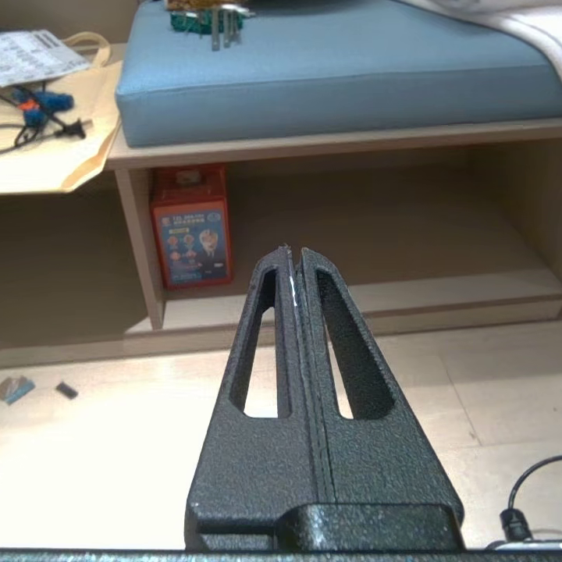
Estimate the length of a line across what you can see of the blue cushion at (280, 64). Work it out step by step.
Real size ≈ 56.7 cm
Endpoints: (122, 75), (532, 47)
Apparent size = √((532 - 122)² + (75 - 47)²) = 411 px
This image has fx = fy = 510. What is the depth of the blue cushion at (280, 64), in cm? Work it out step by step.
Depth = focal length · real size / apparent size = 510 · 56.7 / 411 = 70.4 cm
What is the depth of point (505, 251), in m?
1.062
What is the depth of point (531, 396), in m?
0.892
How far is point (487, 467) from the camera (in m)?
0.799
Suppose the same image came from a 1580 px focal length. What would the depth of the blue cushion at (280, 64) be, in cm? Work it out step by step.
Depth = focal length · real size / apparent size = 1580 · 56.7 / 411 = 218.0 cm
